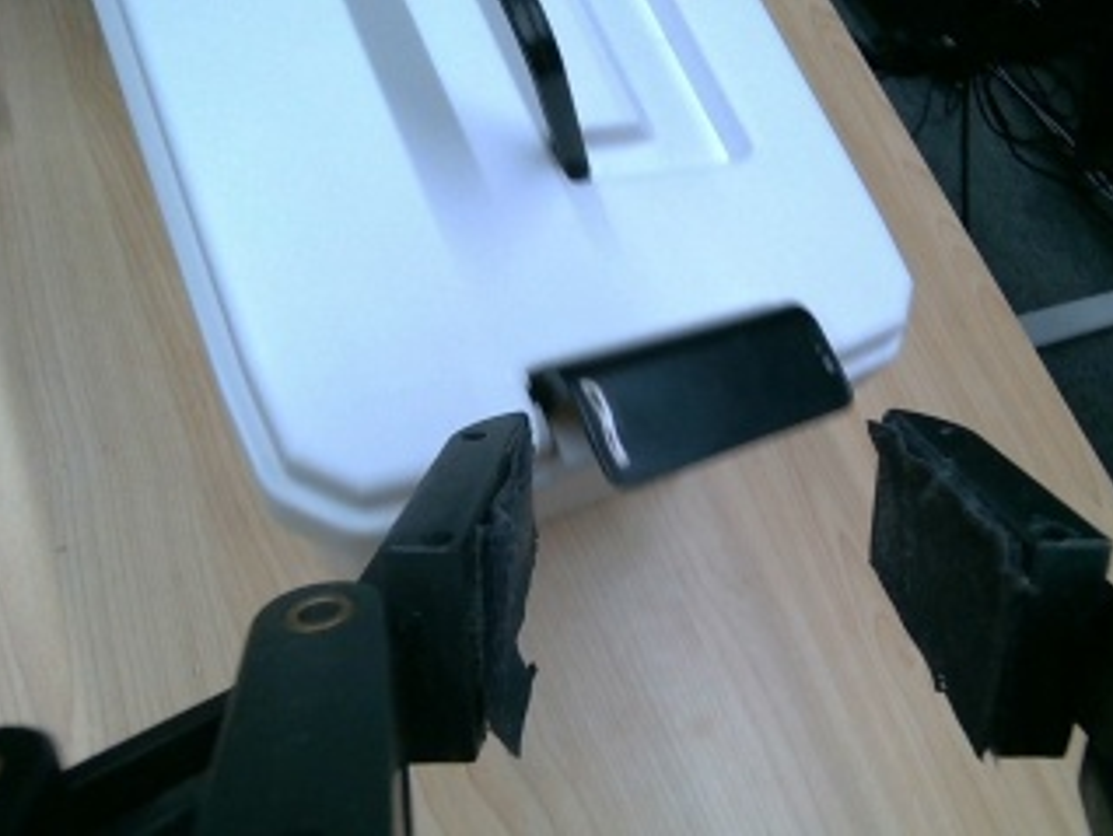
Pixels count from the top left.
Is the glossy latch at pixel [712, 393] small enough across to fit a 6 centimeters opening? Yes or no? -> yes
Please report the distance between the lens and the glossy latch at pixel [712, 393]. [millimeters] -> 156 millimeters
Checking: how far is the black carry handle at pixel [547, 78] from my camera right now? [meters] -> 0.161 meters
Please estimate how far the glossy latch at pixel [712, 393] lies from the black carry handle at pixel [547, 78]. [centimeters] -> 7.5 centimeters
